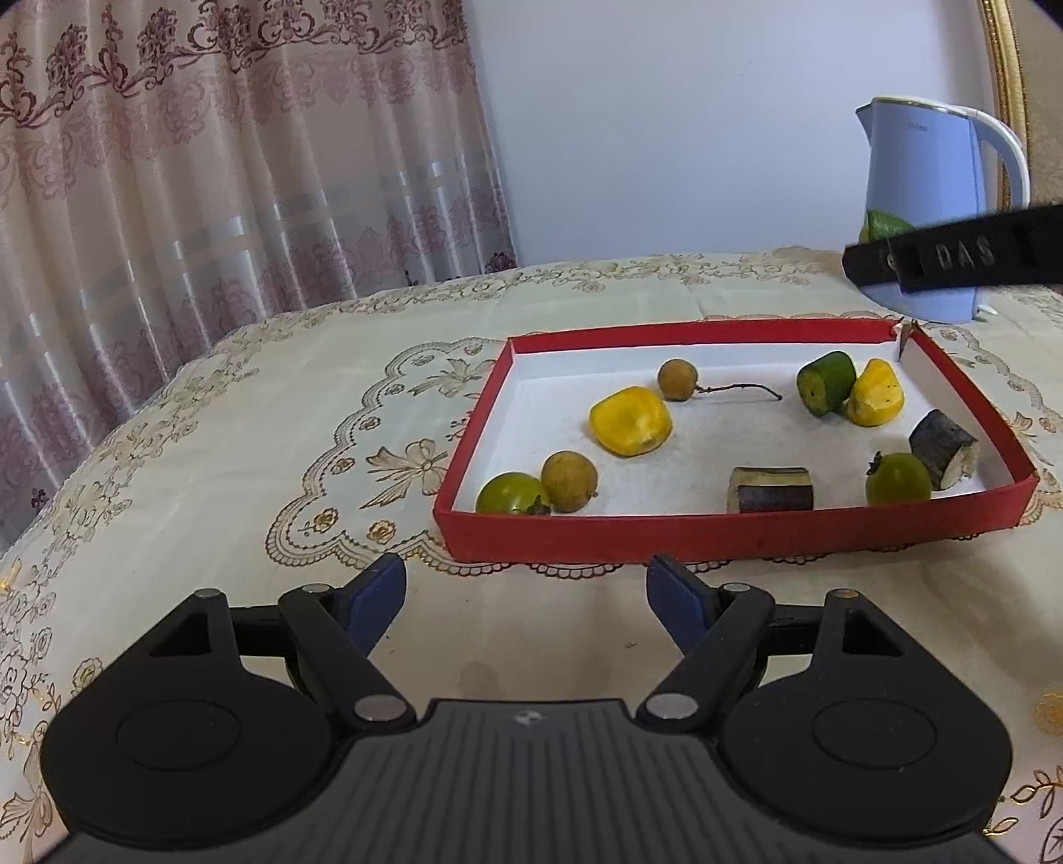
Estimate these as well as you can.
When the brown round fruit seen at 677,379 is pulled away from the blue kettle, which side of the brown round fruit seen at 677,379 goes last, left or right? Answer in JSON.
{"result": "right"}
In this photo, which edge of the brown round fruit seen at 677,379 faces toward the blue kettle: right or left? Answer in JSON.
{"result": "right"}
